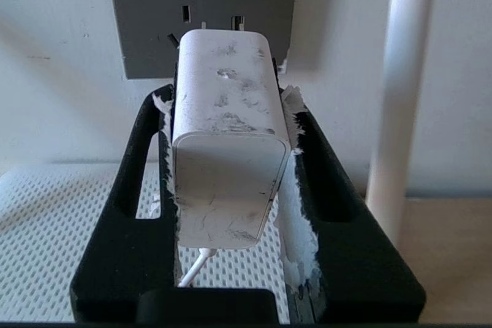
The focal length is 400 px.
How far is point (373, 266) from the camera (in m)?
0.074
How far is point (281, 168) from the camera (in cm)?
10.4
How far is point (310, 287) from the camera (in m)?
0.077
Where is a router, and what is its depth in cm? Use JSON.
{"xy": [27, 235], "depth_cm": 23.4}
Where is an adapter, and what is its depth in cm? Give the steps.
Location: (230, 178)
Endpoints: (173, 139), (288, 139)
Apparent span = 288 - 173 = 115 px
Physical span ≈ 2.8 cm
Distance from the camera = focal length × physical span / apparent span = 400 × 2.8 / 115 = 9.7 cm
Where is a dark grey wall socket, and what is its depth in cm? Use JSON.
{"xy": [155, 13], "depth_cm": 20.8}
